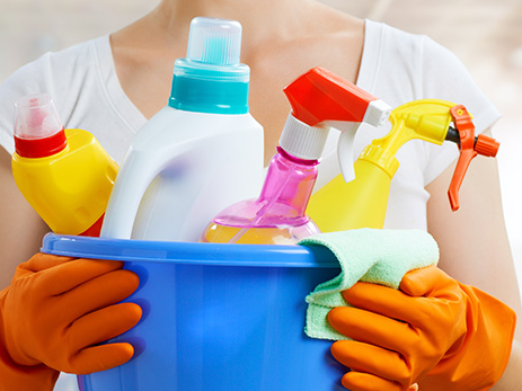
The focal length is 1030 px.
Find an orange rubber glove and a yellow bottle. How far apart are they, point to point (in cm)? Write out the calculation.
Orange rubber glove: pixel (43, 337), depth ≈ 76.6 cm
Yellow bottle: pixel (383, 165), depth ≈ 83.1 cm
Offset in the image plane ≈ 29.5 cm
Depth offset = 83.1 - 76.6 = 6.5 cm
Distance = √(offset in the image plane² + depth offset²) = √(29.5² + 6.5²) = 30.2 cm
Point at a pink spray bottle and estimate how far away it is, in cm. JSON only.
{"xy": [300, 160], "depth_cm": 78.1}
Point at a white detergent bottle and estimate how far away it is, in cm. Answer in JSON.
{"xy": [191, 145], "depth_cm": 75.4}
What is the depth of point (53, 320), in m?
0.762
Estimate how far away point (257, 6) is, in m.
1.101
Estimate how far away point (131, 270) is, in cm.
71.4
